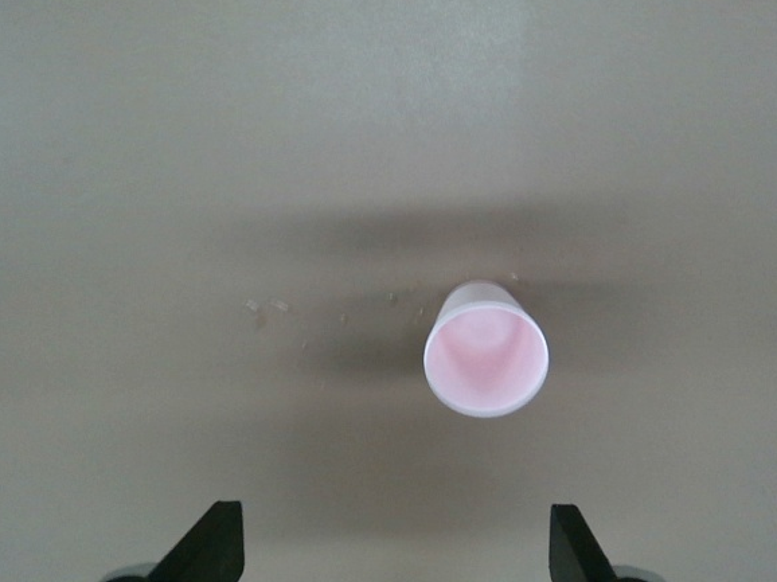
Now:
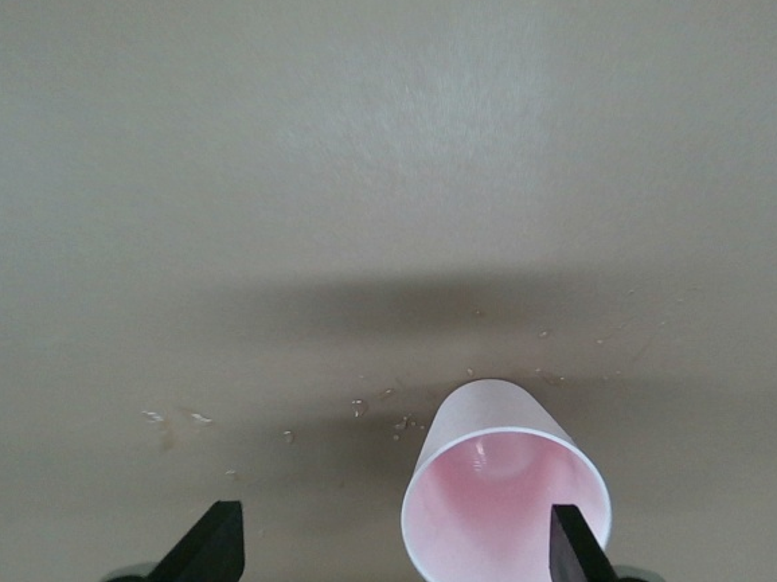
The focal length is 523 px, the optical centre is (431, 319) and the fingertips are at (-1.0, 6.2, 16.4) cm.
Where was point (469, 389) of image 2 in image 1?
[465, 286]
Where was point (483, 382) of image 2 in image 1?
[475, 282]
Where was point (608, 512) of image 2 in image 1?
[546, 362]
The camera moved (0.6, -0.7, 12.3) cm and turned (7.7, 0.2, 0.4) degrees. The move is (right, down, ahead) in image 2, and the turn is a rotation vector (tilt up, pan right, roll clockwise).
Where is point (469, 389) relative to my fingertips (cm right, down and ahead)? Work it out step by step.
Match in image 1: (465, 286)
Lens distortion: small
Corrected for the turn = (465, 286) rotated by (-7.7, -0.2, -0.4) degrees = (463, 356)
Parallax in y = 356 - 389 = -33 px
Pixels from centre = 356 - 319 = 37 px
Depth = (focal length * move down - pixels from centre * move ahead) / parallax = (523 * (-0.7) - 37 * 12.3) / (-33) = (-366.1 - 455.1) / (-33) = -821.2 / (-33) = 24.9 cm
Right of the camera = (x - centre x) * depth / focal length = (469 - 431) * 24.9 / 523 = 1.8 cm
Down from the camera = (y - centre y) * depth / focal length = (389 - 319) * 24.9 / 523 = 3.3 cm
Offset = (right, down, depth) - fingertips = (1.8, 3.3, 24.9) - (-1.0, 6.2, 16.4) = (2.8, -2.9, 8.5) cm
Would closing now pinch that exact spot? no
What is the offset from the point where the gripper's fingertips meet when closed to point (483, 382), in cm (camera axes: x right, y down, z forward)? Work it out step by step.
Match in image 1: (475, 282)
Lens distortion: small
Corrected for the turn = (475, 282) rotated by (-7.7, -0.2, -0.4) degrees = (473, 352)
Parallax in y = 352 - 382 = -30 px
Pixels from centre = 352 - 319 = 33 px
Depth = (focal length * move down - pixels from centre * move ahead) / parallax = (523 * (-0.7) - 33 * 12.3) / (-30) = (-366.1 - 405.9) / (-30) = -772 / (-30) = 25.7 cm
Right of the camera = (x - centre x) * depth / focal length = (483 - 431) * 25.7 / 523 = 2.6 cm
Down from the camera = (y - centre y) * depth / focal length = (382 - 319) * 25.7 / 523 = 3.1 cm
Offset = (right, down, depth) - fingertips = (2.6, 3.1, 25.7) - (-1.0, 6.2, 16.4) = (3.6, -3.1, 9.3) cm
Would closing now pinch that exact spot? no
